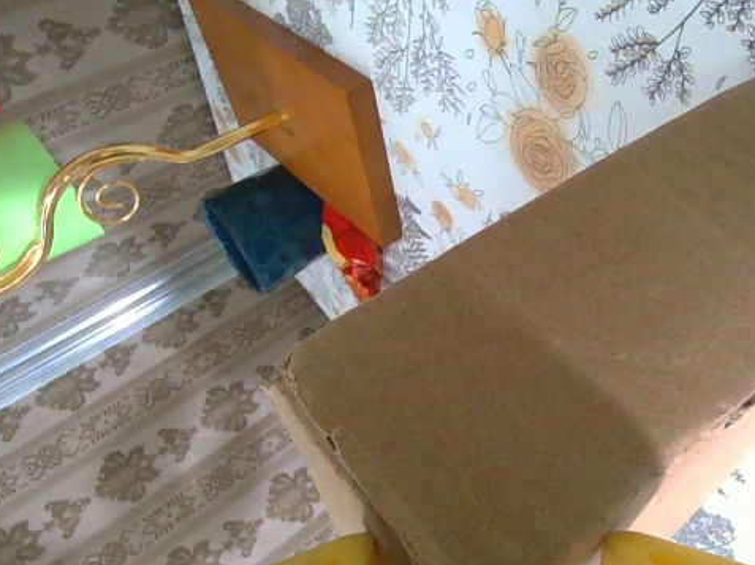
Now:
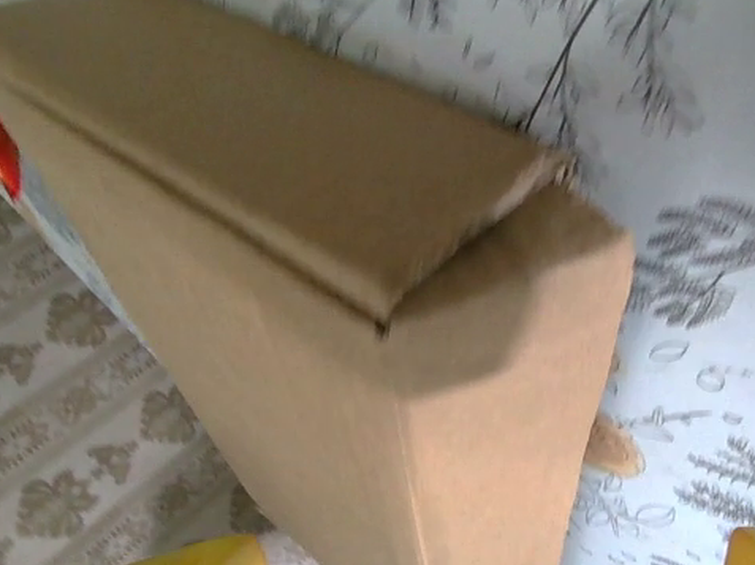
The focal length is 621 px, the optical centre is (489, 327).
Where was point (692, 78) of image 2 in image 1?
out of view
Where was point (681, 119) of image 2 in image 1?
out of view
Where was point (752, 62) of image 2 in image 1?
out of view
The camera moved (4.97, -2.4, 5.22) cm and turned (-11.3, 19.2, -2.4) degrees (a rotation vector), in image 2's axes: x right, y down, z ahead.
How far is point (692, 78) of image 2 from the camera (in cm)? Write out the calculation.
Same point in image 1: out of view, so can't triangulate
Depth by eye ~ 9.9 cm
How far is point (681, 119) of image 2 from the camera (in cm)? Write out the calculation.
Same point in image 1: out of view, so can't triangulate
Depth by eye ~ 10.5 cm
